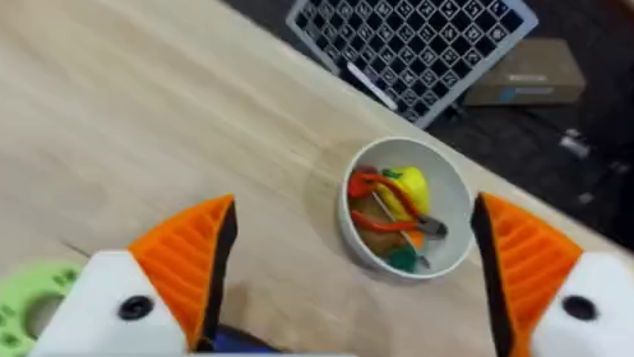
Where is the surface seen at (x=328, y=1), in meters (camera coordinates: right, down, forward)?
(0.039, -0.583, 1.541)

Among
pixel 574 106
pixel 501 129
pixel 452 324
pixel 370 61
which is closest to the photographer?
pixel 452 324

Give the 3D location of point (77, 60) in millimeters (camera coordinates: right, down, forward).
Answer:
(-240, -119, 487)

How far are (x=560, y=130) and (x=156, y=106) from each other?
193.5 cm

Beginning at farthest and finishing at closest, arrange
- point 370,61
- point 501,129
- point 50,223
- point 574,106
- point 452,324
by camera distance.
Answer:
point 574,106, point 501,129, point 370,61, point 452,324, point 50,223

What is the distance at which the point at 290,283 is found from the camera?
0.47 metres

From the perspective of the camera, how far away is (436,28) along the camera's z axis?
1.39 metres

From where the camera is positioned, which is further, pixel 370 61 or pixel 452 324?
pixel 370 61

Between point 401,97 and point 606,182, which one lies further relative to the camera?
point 606,182

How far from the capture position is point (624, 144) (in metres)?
2.08

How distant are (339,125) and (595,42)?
7.503 feet

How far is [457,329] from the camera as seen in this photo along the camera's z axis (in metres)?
0.51

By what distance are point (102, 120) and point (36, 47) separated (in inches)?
3.81

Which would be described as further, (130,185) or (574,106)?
(574,106)

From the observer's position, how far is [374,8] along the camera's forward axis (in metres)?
1.46

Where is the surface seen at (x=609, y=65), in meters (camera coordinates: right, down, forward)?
(1.464, -0.567, 2.248)

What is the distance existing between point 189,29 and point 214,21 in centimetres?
3.3

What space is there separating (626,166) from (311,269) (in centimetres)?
206.2

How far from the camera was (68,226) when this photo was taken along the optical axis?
434mm

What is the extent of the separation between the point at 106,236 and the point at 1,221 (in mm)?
83

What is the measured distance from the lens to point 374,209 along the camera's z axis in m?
0.49

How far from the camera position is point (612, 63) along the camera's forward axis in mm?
2263

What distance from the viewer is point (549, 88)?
187.3 cm
